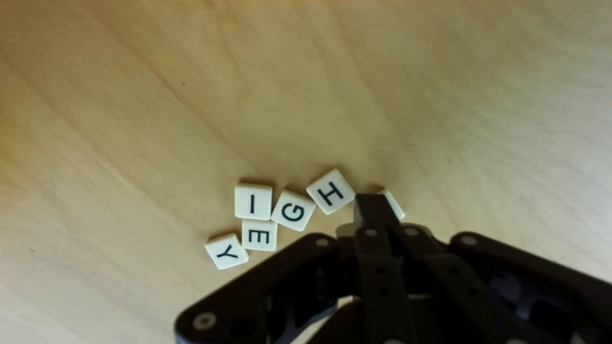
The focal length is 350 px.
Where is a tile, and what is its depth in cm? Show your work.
Position in the image: (294, 208)
Opposite edges: (276, 204), (310, 217)
Apparent span = √((310 − 276)² + (217 − 204)²) = 36 px
Real span ≈ 1.9 cm
Distance from the camera = focal length × real span / apparent span = 350 × 1.9 / 36 = 18.5 cm
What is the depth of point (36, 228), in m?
0.200
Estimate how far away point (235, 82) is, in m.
0.160
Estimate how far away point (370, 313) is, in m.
0.079
